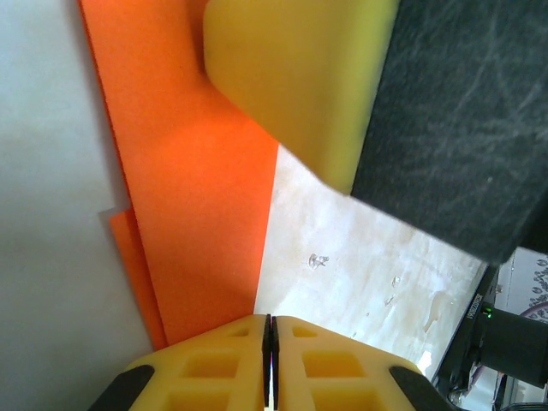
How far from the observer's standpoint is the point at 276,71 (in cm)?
5.4

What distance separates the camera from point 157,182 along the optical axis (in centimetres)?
6.7

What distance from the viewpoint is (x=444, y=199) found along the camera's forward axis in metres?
0.054

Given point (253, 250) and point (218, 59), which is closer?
point (218, 59)

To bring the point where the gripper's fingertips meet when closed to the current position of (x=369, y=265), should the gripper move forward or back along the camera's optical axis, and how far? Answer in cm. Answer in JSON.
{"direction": "forward", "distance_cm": 5.6}

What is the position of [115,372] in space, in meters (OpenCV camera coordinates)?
(-0.031, 0.033, 0.068)

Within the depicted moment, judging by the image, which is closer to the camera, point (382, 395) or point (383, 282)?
point (382, 395)

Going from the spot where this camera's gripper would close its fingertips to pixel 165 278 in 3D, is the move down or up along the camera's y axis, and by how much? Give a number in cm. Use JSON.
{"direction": "up", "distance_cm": 1.9}

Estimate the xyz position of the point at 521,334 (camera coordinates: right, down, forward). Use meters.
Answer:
(0.248, 0.123, 0.326)

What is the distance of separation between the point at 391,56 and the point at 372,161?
15 millimetres

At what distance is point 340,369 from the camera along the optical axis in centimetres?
7.2

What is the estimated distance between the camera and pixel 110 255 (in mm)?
63

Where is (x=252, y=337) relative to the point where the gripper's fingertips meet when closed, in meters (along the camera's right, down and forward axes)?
(-0.004, -0.005, -0.018)

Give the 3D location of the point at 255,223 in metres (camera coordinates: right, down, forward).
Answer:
(-0.003, 0.004, 0.090)

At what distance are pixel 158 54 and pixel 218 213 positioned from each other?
36mm

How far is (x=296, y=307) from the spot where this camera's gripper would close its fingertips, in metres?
0.021

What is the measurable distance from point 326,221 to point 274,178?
1.28 inches

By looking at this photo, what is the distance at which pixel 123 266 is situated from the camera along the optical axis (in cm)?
6.6

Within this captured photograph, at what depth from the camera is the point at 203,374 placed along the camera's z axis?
0.071m

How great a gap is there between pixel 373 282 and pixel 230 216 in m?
0.100

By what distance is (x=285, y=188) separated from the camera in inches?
3.86

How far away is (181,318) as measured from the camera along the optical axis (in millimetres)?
76

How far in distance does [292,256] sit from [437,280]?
0.182 metres

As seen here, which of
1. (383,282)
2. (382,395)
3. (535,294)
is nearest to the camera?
(382,395)

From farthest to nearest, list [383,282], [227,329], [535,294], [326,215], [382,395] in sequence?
[535,294] → [383,282] → [326,215] → [227,329] → [382,395]

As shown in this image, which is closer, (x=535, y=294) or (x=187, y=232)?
(x=187, y=232)

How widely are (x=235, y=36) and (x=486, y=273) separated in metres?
0.448
